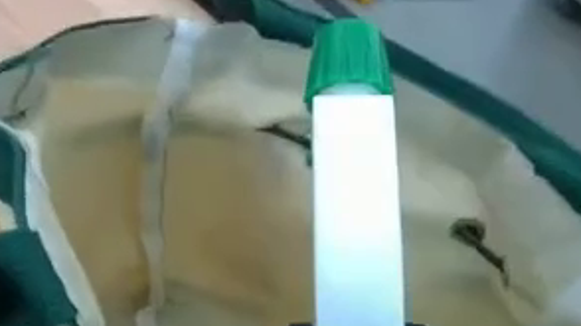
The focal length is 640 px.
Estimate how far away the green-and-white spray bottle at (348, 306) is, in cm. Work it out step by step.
Actual size ≈ 1.4 cm
Edges: (314, 307), (403, 305)
Size in the image = √((403 − 314)² + (307 − 305)²) = 89 px
Distance = focal length × actual size / size in the image = 640 × 1.4 / 89 = 10.1 cm
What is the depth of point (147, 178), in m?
0.218
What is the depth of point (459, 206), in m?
0.189
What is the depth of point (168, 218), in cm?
23.5
